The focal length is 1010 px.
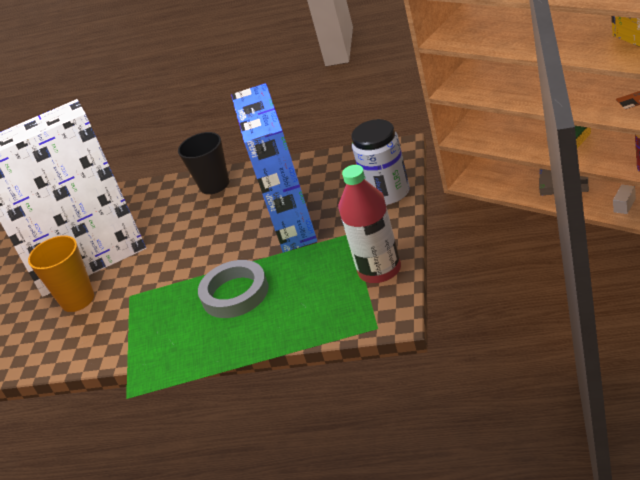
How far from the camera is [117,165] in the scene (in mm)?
3345

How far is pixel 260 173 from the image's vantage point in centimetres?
153.6

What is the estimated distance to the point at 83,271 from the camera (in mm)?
1624

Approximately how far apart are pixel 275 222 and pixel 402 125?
1584 millimetres

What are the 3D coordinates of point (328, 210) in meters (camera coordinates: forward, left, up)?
(1.691, -0.014, 0.050)

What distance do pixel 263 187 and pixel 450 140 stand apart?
4.049ft

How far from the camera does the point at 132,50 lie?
4.016 m

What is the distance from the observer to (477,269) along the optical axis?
2.515m

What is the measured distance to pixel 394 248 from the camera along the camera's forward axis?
59.15 inches

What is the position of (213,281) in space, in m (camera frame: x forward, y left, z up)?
(1.590, 0.168, -0.066)

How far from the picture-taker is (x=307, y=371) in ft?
7.821

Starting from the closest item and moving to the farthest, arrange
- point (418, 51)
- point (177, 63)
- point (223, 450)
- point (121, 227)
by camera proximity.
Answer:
1. point (121, 227)
2. point (223, 450)
3. point (418, 51)
4. point (177, 63)

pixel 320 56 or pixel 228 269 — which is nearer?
pixel 228 269

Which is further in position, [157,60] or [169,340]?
[157,60]

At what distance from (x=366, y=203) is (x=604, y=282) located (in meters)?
1.123

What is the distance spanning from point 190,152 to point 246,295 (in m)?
0.394

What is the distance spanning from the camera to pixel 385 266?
1.500 m
